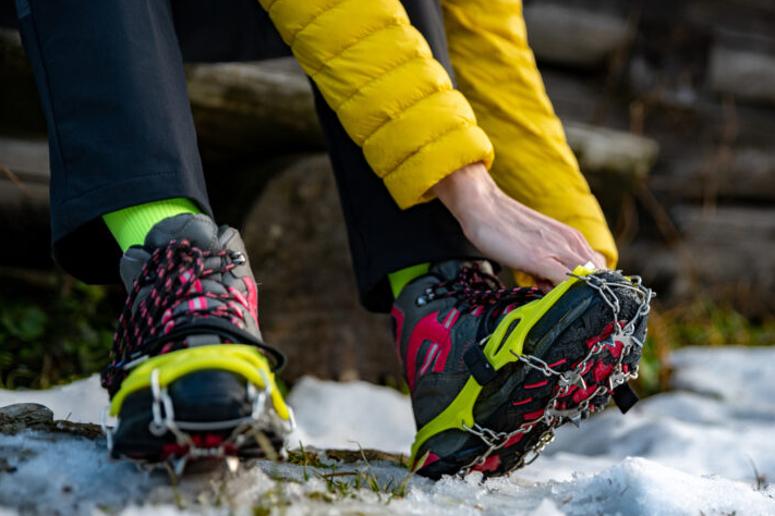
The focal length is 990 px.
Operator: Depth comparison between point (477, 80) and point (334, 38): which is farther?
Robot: point (477, 80)
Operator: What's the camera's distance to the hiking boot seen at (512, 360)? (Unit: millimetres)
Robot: 768
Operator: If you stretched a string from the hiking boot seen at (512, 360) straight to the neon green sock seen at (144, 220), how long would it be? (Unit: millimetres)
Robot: 302
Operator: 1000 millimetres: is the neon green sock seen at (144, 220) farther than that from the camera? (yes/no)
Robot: no
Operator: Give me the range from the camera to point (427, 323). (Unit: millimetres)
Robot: 846
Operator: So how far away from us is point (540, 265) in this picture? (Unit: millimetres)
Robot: 839
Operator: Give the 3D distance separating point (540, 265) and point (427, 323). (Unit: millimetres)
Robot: 108
